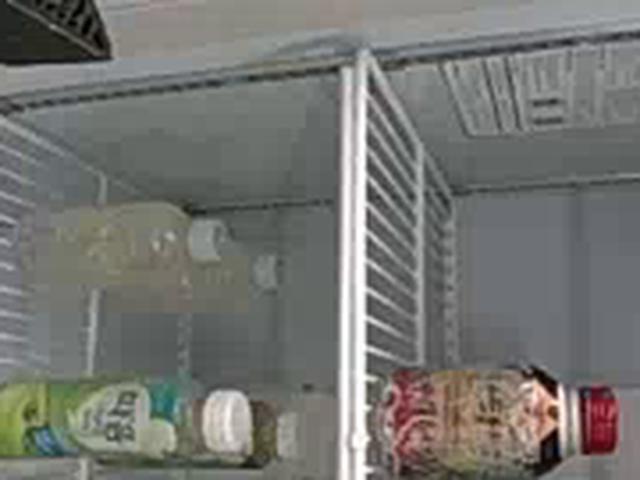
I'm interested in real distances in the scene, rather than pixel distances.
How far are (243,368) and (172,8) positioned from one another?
1.438ft

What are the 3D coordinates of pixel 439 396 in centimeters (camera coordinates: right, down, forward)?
(6.7, 8.7, 42.3)

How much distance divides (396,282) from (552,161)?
0.699 ft

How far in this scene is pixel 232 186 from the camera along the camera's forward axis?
2.442 ft

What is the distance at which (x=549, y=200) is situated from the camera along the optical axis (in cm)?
72.8

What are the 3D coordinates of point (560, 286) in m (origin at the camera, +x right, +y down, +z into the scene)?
(0.229, 0.044, 0.716)

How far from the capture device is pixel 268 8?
1.425 feet

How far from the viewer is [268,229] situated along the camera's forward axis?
31.93 inches

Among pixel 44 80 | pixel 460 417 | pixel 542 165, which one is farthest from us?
pixel 542 165

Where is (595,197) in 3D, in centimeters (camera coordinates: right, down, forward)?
(26.3, -4.0, 71.6)

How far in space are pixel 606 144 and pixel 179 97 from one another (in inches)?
13.06

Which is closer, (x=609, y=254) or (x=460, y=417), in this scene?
(x=460, y=417)

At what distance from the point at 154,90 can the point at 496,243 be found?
0.360 metres

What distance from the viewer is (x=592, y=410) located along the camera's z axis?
0.406 metres

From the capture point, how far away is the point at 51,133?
0.617m

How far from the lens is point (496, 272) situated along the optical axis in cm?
73.7

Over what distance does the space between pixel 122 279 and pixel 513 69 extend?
0.309 m

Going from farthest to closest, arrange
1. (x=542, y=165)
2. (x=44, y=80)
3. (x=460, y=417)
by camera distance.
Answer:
(x=542, y=165), (x=44, y=80), (x=460, y=417)

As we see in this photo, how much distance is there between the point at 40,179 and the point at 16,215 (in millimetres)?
43

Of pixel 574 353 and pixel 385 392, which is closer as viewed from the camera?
pixel 385 392

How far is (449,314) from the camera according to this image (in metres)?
0.728

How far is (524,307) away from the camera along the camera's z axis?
72.3 centimetres

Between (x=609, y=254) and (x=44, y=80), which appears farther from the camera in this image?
(x=609, y=254)
